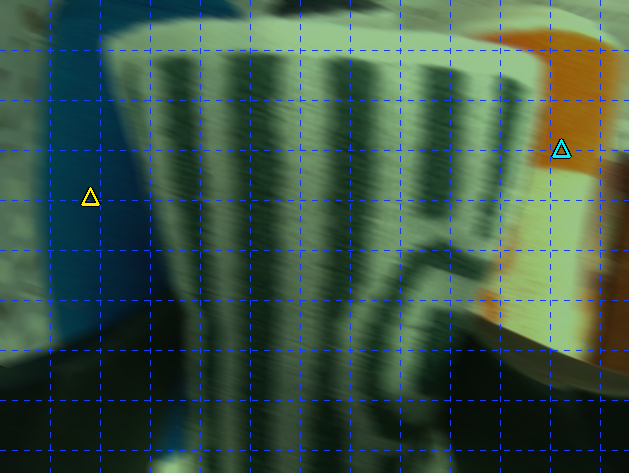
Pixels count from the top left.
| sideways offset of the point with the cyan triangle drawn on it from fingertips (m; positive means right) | 0.103 |
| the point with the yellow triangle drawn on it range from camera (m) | 0.129 |
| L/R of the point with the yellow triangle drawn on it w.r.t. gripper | left |
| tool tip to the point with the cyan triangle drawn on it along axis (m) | 0.056 |
